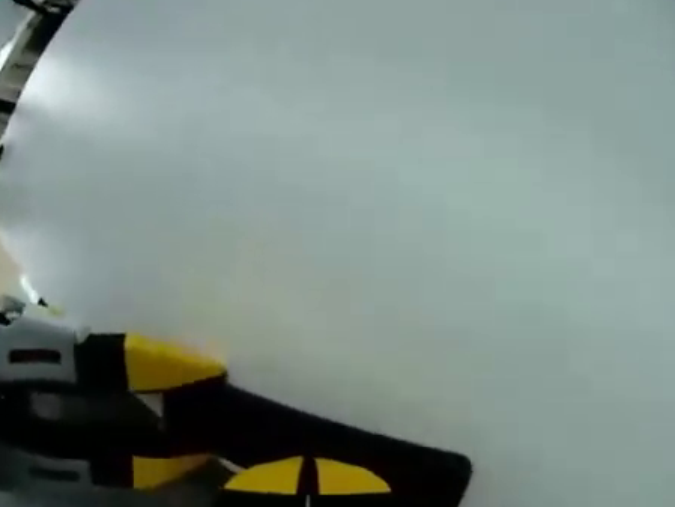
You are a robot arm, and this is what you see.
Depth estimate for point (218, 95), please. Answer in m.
Roughly 0.169 m

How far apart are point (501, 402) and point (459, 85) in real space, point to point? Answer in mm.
Roughly 148 mm

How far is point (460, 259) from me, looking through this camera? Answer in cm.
Roughly 12.7 cm

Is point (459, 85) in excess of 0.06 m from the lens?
Yes

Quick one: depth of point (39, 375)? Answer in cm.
Roughly 7.8 cm

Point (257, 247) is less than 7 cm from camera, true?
No

